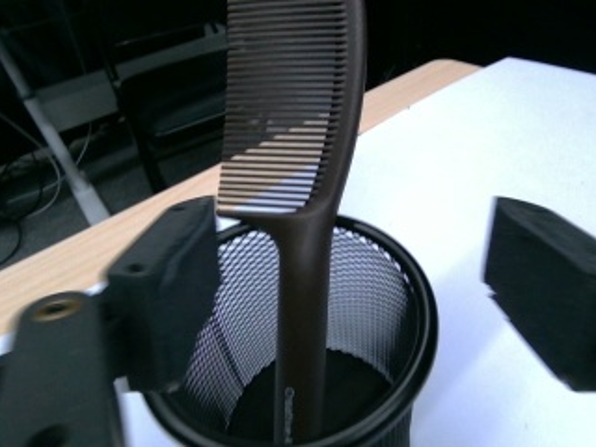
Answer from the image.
Prompt: Compare the depth of the spot at [535, 248] and the cup seen at [369, 308]. Which is farther?
Response: the cup seen at [369, 308]

Prompt: i need the depth for the spot at [30, 364]
Response: 6.0 centimeters

